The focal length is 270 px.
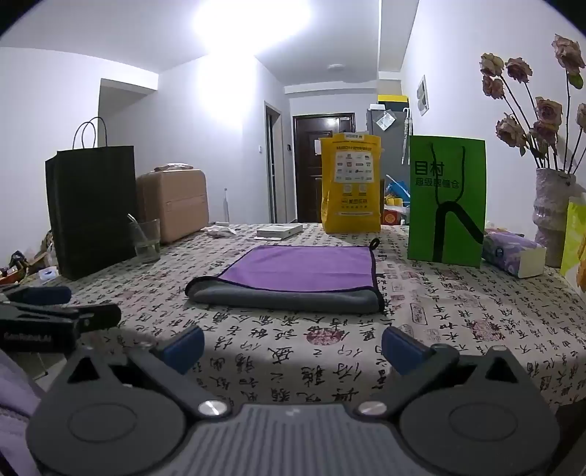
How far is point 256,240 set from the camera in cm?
78.9

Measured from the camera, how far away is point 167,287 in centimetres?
46.6

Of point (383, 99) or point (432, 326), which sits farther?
point (383, 99)

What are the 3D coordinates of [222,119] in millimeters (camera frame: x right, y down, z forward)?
(-883, -1759, 2895)

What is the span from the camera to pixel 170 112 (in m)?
2.988

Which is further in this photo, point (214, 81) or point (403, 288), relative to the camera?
point (214, 81)

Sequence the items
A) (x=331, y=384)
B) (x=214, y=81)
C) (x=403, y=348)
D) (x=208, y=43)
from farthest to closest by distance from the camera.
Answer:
(x=214, y=81) > (x=208, y=43) > (x=331, y=384) > (x=403, y=348)

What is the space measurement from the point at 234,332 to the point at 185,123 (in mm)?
3549

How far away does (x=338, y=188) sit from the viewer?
77.2 cm

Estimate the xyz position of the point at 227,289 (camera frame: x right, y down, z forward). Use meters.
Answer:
(-0.101, 0.038, 0.399)

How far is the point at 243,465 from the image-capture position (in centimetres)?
4.0

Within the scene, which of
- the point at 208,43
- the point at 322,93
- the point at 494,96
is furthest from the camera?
the point at 322,93

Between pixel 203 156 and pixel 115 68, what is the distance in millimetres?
1770

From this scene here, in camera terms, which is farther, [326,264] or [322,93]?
[322,93]

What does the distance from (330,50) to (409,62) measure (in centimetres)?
113.0

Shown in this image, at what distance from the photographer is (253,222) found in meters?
3.443

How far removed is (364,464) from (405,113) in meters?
3.571

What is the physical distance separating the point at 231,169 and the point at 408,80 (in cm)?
246.5

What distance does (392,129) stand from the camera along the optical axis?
113.27 inches

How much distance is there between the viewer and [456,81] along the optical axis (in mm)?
1147

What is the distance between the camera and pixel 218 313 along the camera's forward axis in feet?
1.204

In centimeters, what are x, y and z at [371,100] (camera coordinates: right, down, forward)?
(139.2, -298.5, 418.0)

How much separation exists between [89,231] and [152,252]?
18.7cm
